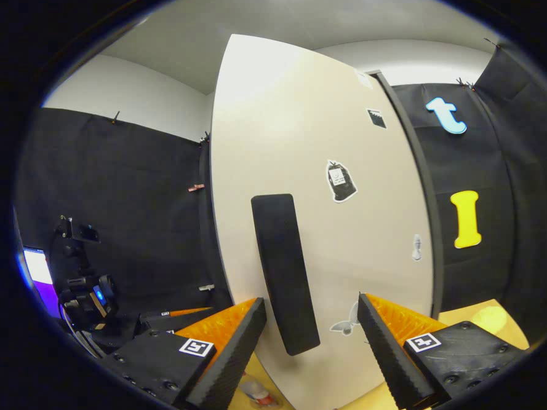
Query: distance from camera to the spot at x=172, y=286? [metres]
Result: 0.978m
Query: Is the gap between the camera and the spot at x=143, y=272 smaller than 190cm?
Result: Yes
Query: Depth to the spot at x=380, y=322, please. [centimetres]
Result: 8.4cm
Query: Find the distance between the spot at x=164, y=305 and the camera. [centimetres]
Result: 93.2cm
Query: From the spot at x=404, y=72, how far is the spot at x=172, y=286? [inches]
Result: 83.6in
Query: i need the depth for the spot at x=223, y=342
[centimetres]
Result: 8.0cm
